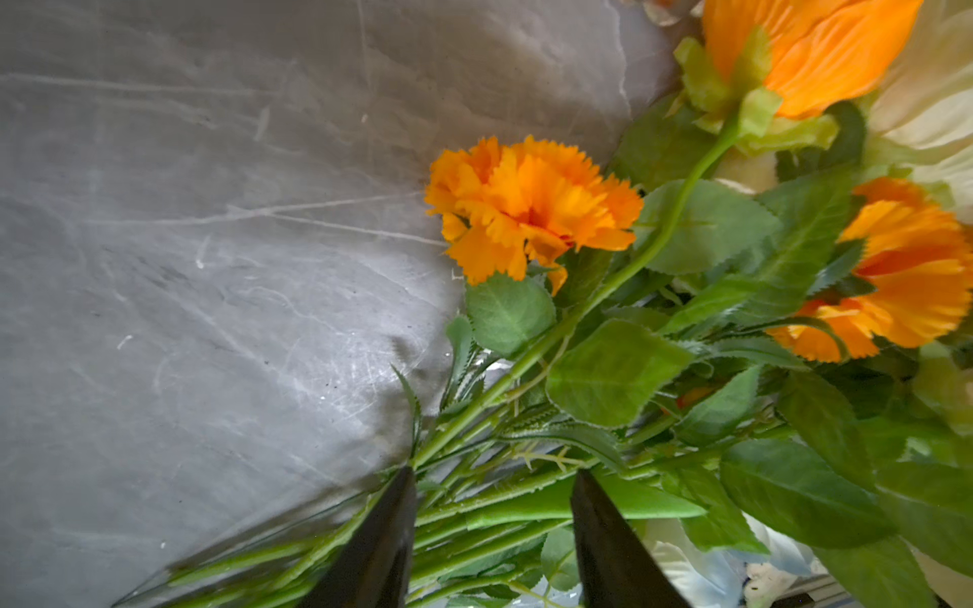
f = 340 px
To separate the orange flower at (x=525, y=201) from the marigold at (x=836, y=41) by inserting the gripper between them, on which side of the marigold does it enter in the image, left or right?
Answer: left
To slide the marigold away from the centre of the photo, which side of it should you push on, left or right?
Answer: left
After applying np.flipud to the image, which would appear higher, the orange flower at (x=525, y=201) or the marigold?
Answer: the orange flower
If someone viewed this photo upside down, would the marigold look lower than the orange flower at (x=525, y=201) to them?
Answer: yes
